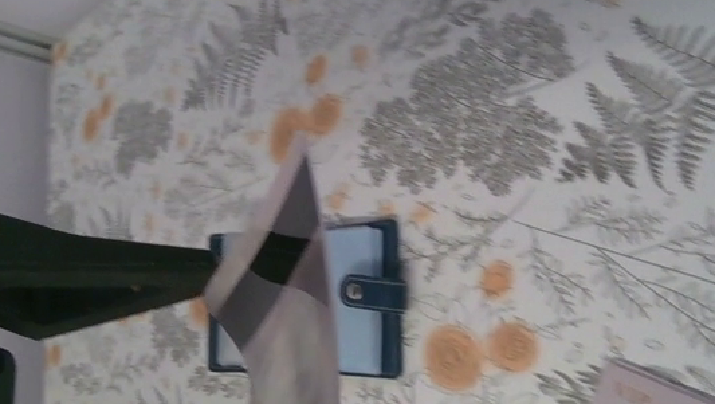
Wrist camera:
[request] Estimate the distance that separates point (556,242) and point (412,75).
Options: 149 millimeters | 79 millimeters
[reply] 149 millimeters
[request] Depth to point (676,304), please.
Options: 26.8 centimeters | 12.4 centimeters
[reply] 26.8 centimeters
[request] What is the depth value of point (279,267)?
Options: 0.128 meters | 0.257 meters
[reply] 0.128 meters
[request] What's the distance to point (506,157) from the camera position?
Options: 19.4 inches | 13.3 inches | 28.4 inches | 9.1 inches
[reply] 13.3 inches
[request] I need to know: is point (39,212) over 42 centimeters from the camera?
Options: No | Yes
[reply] Yes
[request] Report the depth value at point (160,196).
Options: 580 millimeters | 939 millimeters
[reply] 580 millimeters
